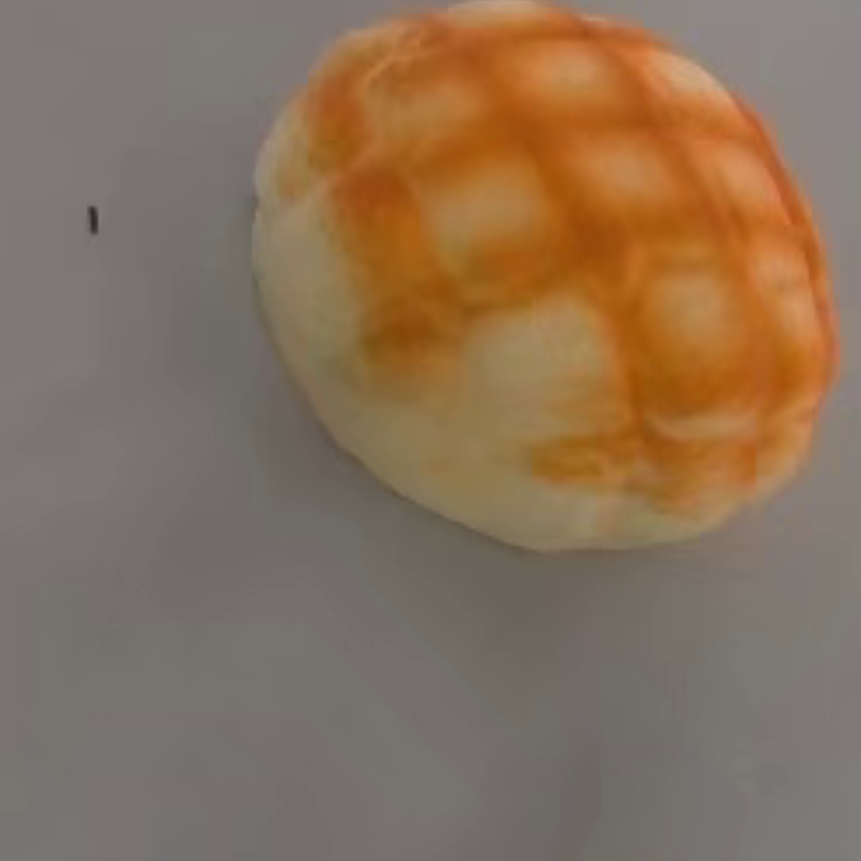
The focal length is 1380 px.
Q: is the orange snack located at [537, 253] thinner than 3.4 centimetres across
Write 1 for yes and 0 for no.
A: 0
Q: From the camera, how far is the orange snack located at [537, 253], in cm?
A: 18.5 centimetres
